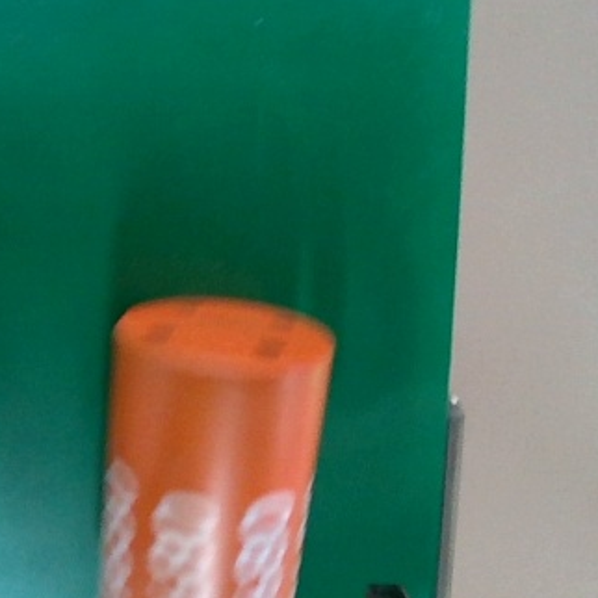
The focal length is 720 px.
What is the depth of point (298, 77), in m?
0.15
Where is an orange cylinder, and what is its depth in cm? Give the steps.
Pixel: (210, 511)
Endpoints: (105, 489), (305, 520)
Size in pixels = sqrt((305 - 105)^2 + (520 - 489)^2) = 202 px
Actual size ≈ 4.3 cm
Depth = focal length * actual size / size in pixels = 720 * 4.3 / 202 = 15.3 cm
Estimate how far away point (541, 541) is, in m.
0.32
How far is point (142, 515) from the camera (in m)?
0.15
